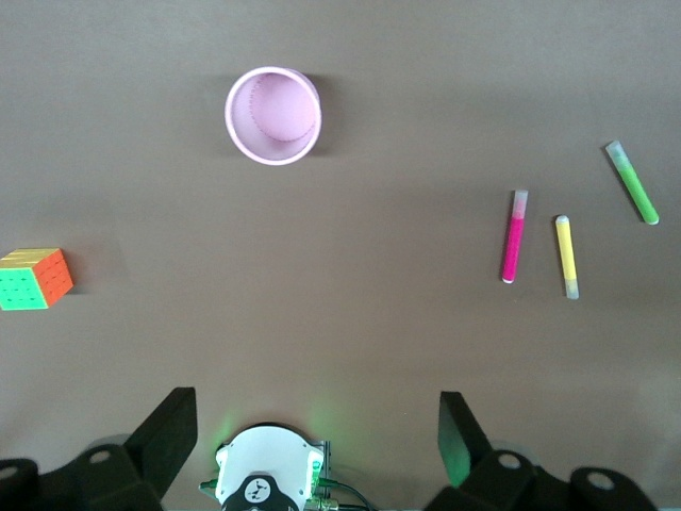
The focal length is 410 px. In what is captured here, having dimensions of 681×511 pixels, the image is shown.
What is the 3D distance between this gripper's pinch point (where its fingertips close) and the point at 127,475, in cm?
7.8

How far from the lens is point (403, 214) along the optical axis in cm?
53.7

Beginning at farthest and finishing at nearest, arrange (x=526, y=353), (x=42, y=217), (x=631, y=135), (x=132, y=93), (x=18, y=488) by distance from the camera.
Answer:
(x=526, y=353)
(x=42, y=217)
(x=631, y=135)
(x=132, y=93)
(x=18, y=488)

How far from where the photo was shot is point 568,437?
2.373 feet

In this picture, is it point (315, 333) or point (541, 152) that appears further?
point (315, 333)

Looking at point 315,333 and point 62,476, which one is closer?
point 62,476

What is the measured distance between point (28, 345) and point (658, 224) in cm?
91.9

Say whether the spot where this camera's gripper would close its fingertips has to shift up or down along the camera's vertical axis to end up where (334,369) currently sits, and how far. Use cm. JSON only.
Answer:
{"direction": "down", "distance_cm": 11.0}

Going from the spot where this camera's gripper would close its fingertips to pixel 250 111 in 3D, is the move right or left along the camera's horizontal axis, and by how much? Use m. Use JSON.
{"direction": "left", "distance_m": 0.096}

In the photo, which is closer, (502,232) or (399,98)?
(399,98)

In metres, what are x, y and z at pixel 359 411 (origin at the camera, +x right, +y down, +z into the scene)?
(0.026, 0.254, 0.690)

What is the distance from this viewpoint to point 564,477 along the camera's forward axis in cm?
77.1

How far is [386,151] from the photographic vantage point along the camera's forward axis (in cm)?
50.0

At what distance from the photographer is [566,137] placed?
0.50 meters

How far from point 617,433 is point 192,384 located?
0.74 m

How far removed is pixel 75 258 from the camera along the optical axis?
21.92 inches

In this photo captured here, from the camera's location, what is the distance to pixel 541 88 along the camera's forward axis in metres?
0.47

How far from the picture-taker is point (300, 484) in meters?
0.66

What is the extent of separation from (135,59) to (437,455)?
75.7 centimetres

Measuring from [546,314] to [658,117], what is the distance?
0.946 feet

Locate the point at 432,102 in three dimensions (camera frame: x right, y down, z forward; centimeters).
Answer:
(10.3, -18.2, 47.6)

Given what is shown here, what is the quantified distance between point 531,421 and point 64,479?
753 millimetres

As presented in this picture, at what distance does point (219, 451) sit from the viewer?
0.71 meters

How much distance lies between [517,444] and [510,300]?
12.14 inches

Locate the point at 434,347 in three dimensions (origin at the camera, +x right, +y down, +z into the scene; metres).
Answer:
(0.140, 0.134, 0.632)

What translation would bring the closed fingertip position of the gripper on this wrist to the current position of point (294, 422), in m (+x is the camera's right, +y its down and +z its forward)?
(-0.073, 0.213, 0.535)

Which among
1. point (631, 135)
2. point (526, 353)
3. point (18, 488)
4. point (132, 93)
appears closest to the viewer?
point (18, 488)
